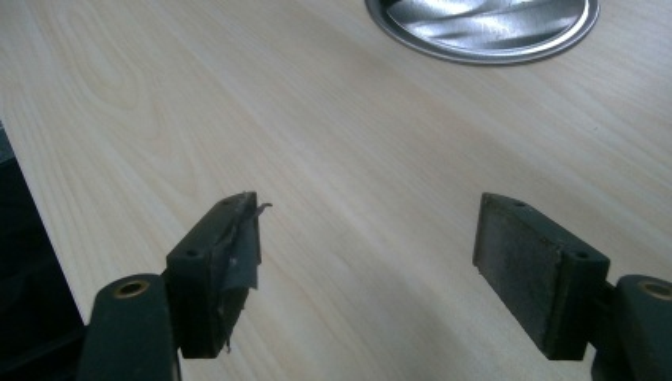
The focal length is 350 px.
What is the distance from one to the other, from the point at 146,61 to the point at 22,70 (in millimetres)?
81

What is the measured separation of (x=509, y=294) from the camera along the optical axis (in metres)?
0.083

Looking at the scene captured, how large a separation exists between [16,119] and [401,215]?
22.3cm

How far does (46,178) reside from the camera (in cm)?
17.5

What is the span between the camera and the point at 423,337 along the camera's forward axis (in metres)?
0.128

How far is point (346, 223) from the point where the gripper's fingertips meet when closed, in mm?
41

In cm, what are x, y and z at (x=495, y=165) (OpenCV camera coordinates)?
(7.6, -1.2, 16.3)

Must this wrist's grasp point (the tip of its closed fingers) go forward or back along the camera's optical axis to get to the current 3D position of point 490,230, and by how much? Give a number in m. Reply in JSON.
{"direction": "back", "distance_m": 0.020}

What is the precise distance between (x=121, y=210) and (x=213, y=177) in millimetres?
45

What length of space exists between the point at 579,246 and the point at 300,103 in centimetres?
15.1

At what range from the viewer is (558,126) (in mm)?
172

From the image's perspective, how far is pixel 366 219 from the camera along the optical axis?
153 mm

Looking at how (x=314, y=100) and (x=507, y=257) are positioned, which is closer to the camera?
(x=507, y=257)

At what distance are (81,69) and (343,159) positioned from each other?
18.1 cm

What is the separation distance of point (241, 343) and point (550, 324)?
0.345ft

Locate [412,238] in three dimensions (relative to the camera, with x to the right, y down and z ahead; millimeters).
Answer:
(33, 21, 147)

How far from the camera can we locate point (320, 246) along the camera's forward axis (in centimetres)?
14.8

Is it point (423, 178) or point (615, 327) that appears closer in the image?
point (615, 327)

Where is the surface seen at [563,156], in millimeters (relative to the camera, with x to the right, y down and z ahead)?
(109, -16, 163)

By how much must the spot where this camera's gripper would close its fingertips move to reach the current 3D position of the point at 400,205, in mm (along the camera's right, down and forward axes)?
(20, 0, 43)

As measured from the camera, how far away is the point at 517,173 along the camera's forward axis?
160 millimetres

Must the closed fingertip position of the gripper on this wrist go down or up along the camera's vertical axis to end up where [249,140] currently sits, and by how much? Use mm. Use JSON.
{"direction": "up", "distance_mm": 32}

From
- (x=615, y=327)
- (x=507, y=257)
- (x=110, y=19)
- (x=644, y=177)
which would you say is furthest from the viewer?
(x=110, y=19)

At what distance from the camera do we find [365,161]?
16.8 cm

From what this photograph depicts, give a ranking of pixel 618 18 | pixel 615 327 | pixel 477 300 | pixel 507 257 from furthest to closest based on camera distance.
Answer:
pixel 618 18 > pixel 477 300 > pixel 507 257 > pixel 615 327

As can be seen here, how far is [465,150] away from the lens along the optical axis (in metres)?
0.168

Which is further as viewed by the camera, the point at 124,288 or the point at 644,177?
the point at 644,177
